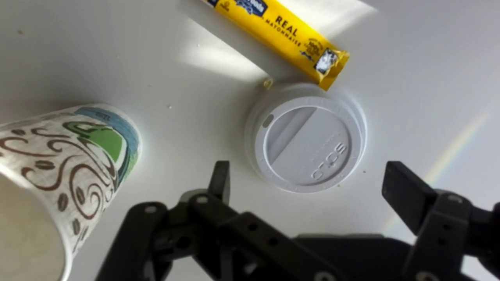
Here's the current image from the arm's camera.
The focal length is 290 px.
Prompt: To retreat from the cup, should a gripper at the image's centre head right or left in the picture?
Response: right

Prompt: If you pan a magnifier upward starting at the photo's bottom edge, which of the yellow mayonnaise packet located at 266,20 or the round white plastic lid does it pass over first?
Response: the round white plastic lid

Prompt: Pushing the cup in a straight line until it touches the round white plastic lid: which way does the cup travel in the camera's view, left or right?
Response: right

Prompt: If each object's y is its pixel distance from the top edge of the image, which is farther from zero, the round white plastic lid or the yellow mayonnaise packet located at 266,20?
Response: the round white plastic lid

